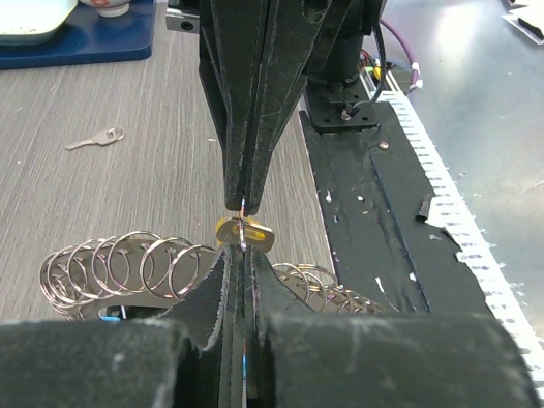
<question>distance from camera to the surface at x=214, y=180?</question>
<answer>Maybe 15.0 in.</answer>
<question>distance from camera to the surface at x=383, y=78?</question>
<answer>Maybe 17.3 in.</answer>
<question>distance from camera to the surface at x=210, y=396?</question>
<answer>Maybe 2.0 in.</answer>
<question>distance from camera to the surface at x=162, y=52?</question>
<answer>Maybe 21.2 in.</answer>
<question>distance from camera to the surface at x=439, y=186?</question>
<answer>Maybe 14.9 in.</answer>
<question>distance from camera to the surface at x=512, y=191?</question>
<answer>Maybe 14.9 in.</answer>
